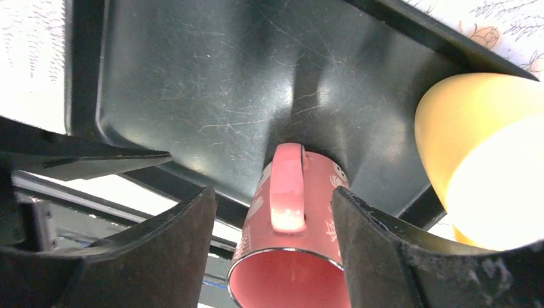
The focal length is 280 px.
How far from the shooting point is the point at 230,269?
0.17m

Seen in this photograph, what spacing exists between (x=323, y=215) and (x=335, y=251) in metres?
0.03

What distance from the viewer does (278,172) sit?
16.0 centimetres

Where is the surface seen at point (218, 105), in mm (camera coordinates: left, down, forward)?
(50, -46, 246)

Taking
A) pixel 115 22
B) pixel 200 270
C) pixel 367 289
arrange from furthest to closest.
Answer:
pixel 115 22, pixel 200 270, pixel 367 289

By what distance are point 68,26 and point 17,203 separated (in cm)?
13.5

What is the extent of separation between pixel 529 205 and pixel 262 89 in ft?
0.61

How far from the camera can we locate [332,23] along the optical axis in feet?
0.65

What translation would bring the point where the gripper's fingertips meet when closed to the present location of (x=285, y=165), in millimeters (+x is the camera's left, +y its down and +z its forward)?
(-7, -14, 13)

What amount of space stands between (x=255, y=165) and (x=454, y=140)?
0.17m

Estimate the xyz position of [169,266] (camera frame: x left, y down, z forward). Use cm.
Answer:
(3.3, 3.4, 8.6)

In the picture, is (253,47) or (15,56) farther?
(15,56)

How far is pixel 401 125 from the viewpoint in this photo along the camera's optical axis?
229 millimetres

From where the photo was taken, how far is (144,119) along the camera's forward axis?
0.870 feet

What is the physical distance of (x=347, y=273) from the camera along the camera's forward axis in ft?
0.39

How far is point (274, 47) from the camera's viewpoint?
213 mm

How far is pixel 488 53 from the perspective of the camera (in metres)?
0.17

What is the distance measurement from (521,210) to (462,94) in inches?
2.70

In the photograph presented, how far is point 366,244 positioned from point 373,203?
0.20 metres

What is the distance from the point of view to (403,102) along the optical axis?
21.9 cm

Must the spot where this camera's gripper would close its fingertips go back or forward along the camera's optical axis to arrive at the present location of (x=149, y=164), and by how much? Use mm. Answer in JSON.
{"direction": "forward", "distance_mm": 59}

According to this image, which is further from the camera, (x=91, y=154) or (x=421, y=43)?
(x=421, y=43)

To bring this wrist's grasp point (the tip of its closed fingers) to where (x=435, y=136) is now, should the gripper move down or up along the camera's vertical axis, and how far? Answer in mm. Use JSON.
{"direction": "up", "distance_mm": 30}

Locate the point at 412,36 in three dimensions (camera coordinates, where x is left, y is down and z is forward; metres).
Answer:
(-0.097, -0.085, 0.192)

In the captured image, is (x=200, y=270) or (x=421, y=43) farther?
(x=421, y=43)

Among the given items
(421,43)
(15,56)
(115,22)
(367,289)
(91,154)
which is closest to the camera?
(367,289)

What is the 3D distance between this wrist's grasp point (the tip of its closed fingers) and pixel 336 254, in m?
0.05
